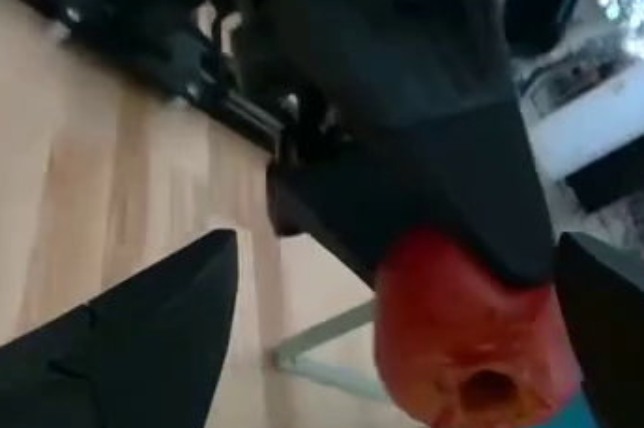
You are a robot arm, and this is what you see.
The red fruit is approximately 0.042 m in width.
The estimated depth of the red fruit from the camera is 0.118 m.
